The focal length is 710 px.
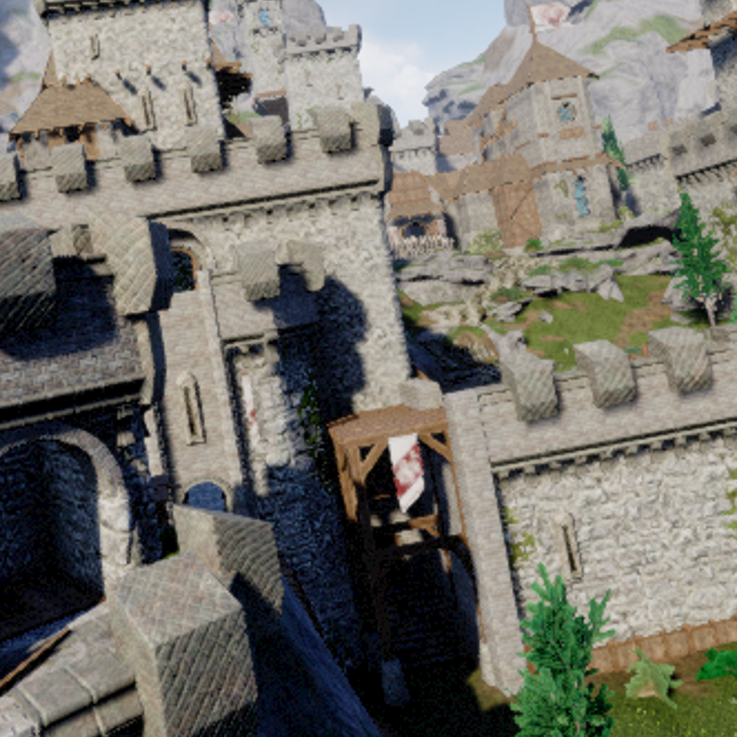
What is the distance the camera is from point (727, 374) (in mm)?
30086

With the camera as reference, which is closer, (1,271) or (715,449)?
(1,271)

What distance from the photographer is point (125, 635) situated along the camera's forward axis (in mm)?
9205

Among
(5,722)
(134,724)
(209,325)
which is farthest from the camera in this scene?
(209,325)

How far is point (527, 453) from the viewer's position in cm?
2820

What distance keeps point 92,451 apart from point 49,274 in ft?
11.6

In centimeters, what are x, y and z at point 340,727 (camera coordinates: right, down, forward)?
(-67, 641, 1398)

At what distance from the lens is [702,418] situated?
29.9 m

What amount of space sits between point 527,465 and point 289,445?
348 inches

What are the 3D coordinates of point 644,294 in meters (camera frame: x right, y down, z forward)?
(22.85, -6.87, 65.82)

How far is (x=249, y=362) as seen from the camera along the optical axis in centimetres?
2775

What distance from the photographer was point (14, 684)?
37.2ft

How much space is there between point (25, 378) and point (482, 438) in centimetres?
1881

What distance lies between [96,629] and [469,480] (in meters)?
17.0

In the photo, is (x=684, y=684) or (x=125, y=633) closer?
(x=125, y=633)

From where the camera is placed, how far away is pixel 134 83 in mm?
40896

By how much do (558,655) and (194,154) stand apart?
26.9 m

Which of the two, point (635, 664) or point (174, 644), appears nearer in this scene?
point (174, 644)

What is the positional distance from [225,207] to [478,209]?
50147mm

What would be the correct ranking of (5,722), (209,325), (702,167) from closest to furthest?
1. (5,722)
2. (209,325)
3. (702,167)

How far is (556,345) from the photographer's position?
2355 inches

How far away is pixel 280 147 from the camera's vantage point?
30.8 meters

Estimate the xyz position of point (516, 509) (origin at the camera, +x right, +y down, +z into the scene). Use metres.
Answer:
(5.14, 5.01, 28.80)
